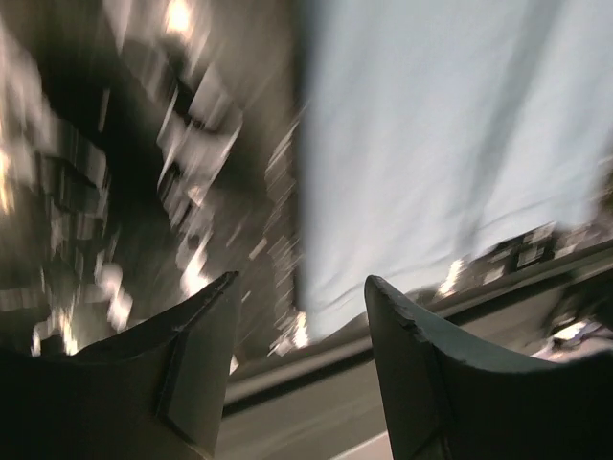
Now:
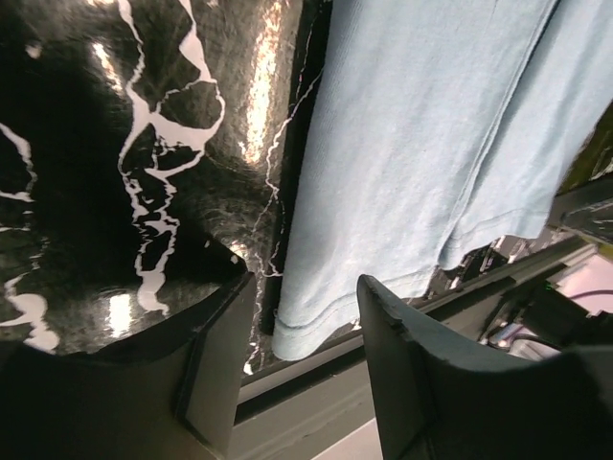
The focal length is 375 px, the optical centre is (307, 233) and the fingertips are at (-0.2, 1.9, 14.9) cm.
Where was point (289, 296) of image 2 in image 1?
[308, 279]
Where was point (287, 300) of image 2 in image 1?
[307, 283]
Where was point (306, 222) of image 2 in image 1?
[312, 215]
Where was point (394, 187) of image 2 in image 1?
[399, 181]
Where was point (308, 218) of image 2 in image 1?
[313, 212]
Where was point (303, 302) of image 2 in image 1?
[320, 284]
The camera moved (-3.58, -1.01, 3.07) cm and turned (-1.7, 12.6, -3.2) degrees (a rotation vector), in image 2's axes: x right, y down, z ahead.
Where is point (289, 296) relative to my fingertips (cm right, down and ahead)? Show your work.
Match in image 1: (308, 279)
Lens distortion: small
With the camera's turn undone = (308, 279) rotated by (1.7, -12.6, 3.2) degrees = (222, 266)
Shift in x = 222 − 289 = -67 px
Pixels from centre = 222 − 307 = -85 px
Depth = (focal length × move right − pixels from centre × move ahead) ÷ shift = (375 × (-3.58) − (-85) × 3.07) ÷ (-67) = (-1342.5 − (-260.95)) ÷ (-67) = -1081.55 ÷ (-67) = 16.1 cm
Right of the camera = (x − centre x) × depth ÷ focal length = (289 − 307) × 16.1 ÷ 375 = -0.8 cm
Down from the camera = (y − centre y) × depth ÷ focal length = (296 − 233) × 16.1 ÷ 375 = 2.7 cm
From the fingertips = (right, down, depth) − fingertips = (-0.8, 2.7, 16.1) − (-0.2, 1.9, 14.9) = (-0.6, 0.8, 1.2) cm
Would the fingertips close on that exact spot? maybe
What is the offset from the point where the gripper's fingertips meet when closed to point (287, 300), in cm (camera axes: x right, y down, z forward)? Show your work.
Match in image 1: (307, 283)
Lens distortion: small
With the camera's turn undone = (307, 283) rotated by (1.7, -12.6, 3.2) degrees = (221, 270)
Shift in x = 221 − 287 = -66 px
Pixels from centre = 221 − 307 = -86 px
Depth = (focal length × move right − pixels from centre × move ahead) ÷ shift = (375 × (-3.58) − (-86) × 3.07) ÷ (-66) = (-1342.5 − (-264.02)) ÷ (-66) = -1078.48 ÷ (-66) = 16.3 cm
Right of the camera = (x − centre x) × depth ÷ focal length = (287 − 307) × 16.3 ÷ 375 = -0.9 cm
Down from the camera = (y − centre y) × depth ÷ focal length = (300 − 233) × 16.3 ÷ 375 = 2.9 cm
From the fingertips = (right, down, depth) − fingertips = (-0.9, 2.9, 16.3) − (-0.2, 1.9, 14.9) = (-0.7, 1.0, 1.4) cm
Would the fingertips close on that exact spot? maybe
